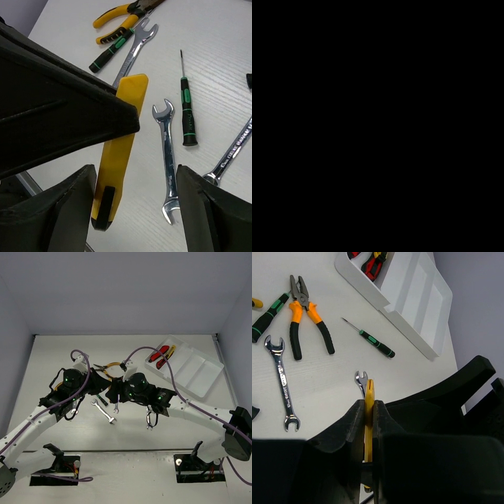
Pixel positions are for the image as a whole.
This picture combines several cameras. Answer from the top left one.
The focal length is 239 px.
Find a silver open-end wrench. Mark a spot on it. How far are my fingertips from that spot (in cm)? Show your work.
Where the fingertips would meet: pixel (135, 170), depth ~ 14.9 cm
Silver open-end wrench: pixel (168, 159), depth ~ 32.7 cm
Ahead = object depth - fingertip depth = 32.7 - 14.9 = 17.8 cm
Right of the fingertips ~ 4.5 cm
Down from the fingertips ~ 1.1 cm
Distance = sqrt(ahead**2 + right**2 + down**2) = sqrt(17.8**2 + 4.5**2 + 1.1**2) = 18.4 cm
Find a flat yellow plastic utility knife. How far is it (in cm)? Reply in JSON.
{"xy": [121, 140], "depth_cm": 12.3}
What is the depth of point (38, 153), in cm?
11.0
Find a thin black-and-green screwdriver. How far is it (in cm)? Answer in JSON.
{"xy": [185, 104], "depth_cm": 32.2}
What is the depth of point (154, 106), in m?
0.353
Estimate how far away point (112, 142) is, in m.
0.124
